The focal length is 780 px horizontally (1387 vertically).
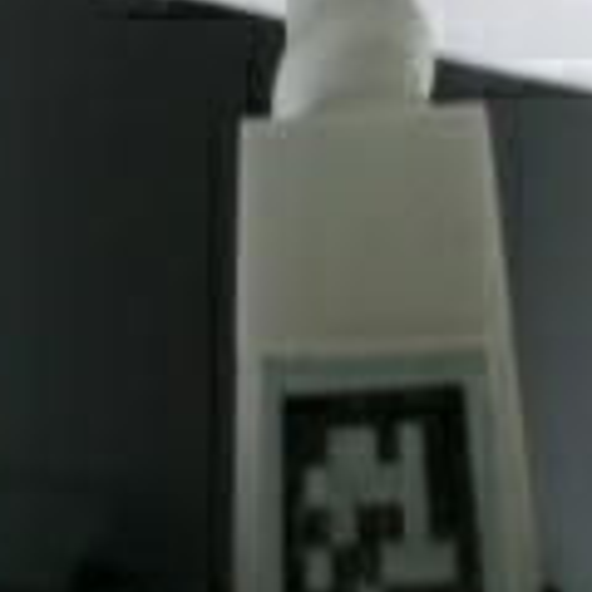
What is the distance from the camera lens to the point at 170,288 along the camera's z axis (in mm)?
353

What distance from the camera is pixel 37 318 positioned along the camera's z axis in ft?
1.210

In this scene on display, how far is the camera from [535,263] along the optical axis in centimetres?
32.3

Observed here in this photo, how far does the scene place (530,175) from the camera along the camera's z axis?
0.299 m

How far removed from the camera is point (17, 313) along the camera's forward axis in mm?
368

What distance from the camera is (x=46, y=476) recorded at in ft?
1.440

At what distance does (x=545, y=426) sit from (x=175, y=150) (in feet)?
0.643

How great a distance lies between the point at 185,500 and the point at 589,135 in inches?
9.95

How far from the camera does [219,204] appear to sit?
1.061ft

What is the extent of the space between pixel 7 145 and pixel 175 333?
9.0 cm

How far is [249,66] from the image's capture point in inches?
11.27

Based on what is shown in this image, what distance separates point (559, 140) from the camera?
11.38 inches

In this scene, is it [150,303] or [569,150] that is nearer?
[569,150]

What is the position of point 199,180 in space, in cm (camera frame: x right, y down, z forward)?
(-3.9, -2.7, 31.7)

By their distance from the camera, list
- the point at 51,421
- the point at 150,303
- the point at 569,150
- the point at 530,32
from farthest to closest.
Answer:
the point at 51,421 > the point at 150,303 > the point at 569,150 > the point at 530,32

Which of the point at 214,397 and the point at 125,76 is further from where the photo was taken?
the point at 214,397

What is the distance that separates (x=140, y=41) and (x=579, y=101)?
0.526 feet

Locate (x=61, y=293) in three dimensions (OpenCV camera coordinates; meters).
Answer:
(-0.106, -0.001, 0.359)

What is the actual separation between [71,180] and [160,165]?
0.038 m

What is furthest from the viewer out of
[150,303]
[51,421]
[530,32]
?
[51,421]

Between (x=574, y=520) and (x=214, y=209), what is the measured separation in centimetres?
22.6

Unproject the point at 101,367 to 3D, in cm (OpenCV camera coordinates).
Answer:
(-9.4, 1.9, 38.5)
